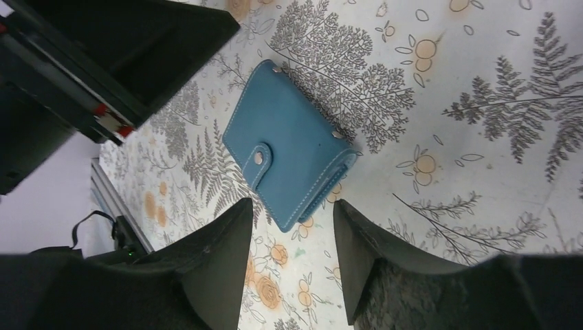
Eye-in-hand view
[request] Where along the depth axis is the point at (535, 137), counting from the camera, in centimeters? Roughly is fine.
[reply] Close to 12 centimeters.
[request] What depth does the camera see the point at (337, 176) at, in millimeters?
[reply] 186 millimeters from the camera.
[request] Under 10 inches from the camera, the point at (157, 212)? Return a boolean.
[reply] false
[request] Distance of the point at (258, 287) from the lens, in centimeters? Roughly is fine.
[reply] 26 centimeters from the camera.
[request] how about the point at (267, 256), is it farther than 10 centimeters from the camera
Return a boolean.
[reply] true
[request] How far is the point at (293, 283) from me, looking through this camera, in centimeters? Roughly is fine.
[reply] Its depth is about 23 centimeters.
